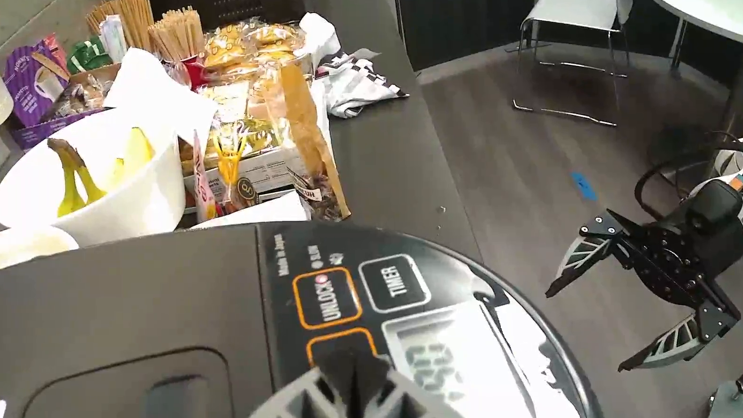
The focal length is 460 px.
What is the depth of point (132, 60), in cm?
64.7
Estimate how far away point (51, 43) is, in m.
0.651
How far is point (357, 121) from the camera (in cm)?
80.1
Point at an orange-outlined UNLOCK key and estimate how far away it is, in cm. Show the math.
Pixel: (325, 294)
Edges: (297, 303), (356, 291)
Span in the image = sqrt((356 - 297)^2 + (303 - 291)^2) = 60 px
Actual span: about 1.9 cm
Depth = focal length * actual span / span in the image = 460 * 1.9 / 60 = 14.6 cm
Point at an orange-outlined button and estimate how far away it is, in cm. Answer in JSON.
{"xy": [367, 333], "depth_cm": 12.9}
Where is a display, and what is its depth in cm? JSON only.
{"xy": [451, 349], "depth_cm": 12.3}
